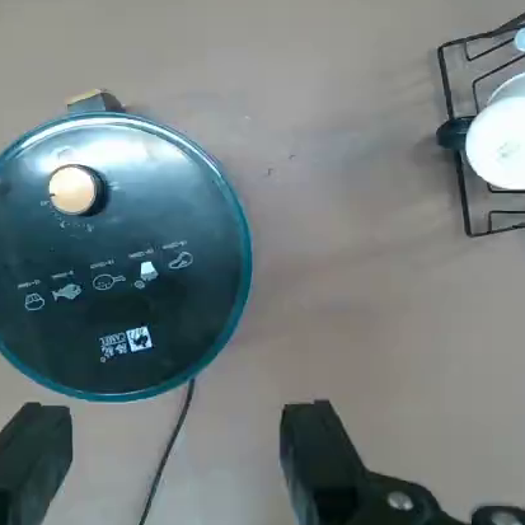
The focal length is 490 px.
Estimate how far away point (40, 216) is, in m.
0.348
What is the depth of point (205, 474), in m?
0.649
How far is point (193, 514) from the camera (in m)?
0.657
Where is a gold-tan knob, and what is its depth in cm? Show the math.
Location: (73, 184)
Opposite edges: (48, 190), (98, 190)
Apparent size = 98 - 48 = 50 px
Actual size ≈ 3.3 cm
Depth = focal length × actual size / apparent size = 490 × 3.3 / 50 = 32.3 cm
